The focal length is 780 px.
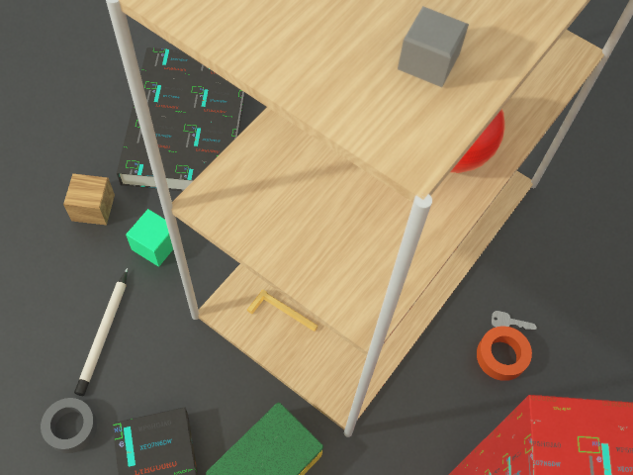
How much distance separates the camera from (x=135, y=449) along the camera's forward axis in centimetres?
74.7

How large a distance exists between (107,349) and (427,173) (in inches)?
21.20

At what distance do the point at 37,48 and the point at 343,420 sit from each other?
2.012ft

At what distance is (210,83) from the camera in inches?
37.50

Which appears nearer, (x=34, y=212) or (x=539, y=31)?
(x=539, y=31)

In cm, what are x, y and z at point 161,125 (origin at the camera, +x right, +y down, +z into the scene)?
(-18.3, -13.3, 92.1)

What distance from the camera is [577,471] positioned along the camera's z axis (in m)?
0.49

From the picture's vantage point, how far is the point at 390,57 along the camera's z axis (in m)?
0.41

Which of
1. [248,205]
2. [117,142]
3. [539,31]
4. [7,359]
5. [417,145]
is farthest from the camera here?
[117,142]

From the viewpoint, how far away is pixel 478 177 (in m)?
0.66

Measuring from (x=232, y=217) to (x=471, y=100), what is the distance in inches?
10.80

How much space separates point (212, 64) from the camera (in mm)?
410

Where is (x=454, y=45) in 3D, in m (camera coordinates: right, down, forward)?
(0.068, -0.095, 0.387)

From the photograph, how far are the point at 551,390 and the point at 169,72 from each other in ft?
1.90

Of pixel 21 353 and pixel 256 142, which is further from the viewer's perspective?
pixel 21 353

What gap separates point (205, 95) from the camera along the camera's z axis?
944mm

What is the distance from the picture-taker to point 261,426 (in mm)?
750
